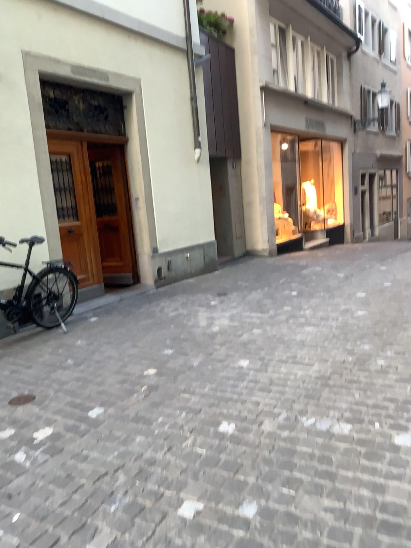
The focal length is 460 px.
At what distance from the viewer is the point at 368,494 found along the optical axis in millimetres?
1946

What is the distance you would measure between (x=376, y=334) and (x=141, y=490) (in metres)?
2.63

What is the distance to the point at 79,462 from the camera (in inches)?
96.3

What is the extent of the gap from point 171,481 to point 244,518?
1.46 feet

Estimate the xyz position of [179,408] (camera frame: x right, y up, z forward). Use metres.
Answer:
(-0.16, -0.92, 2.96)

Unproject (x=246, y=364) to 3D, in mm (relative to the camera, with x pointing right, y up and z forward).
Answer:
(333, -767, 3639)

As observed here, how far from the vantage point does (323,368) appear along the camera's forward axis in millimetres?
3381

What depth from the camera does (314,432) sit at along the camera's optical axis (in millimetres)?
2488

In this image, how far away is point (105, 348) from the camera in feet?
13.9

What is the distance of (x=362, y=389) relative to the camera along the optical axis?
2.93 metres

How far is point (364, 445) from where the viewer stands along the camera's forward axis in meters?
2.31

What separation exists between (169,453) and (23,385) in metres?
1.63

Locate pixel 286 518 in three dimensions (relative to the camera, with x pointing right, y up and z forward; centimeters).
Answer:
(34, -102, 186)

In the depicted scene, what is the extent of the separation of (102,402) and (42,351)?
4.57ft

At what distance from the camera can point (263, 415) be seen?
275 centimetres

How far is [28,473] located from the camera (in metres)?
2.39

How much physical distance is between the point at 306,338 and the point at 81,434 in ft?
7.25
